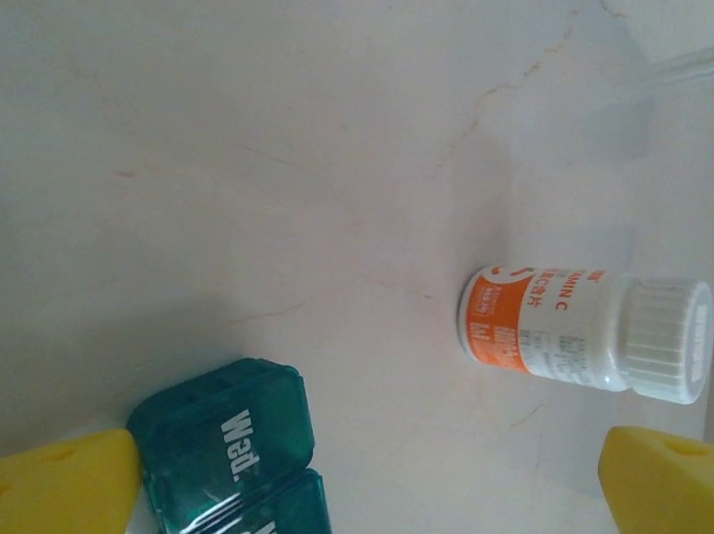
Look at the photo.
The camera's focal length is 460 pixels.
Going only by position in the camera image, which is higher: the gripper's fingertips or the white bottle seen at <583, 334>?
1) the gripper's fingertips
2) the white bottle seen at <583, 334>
2
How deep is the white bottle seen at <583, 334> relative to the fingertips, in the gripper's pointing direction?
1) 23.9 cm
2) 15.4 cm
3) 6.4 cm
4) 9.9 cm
3
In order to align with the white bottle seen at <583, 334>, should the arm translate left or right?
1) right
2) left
1
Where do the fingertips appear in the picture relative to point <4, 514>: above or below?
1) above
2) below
1
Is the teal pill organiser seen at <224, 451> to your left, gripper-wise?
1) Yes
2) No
1
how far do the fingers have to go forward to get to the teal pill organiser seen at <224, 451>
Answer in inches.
0.2 in.
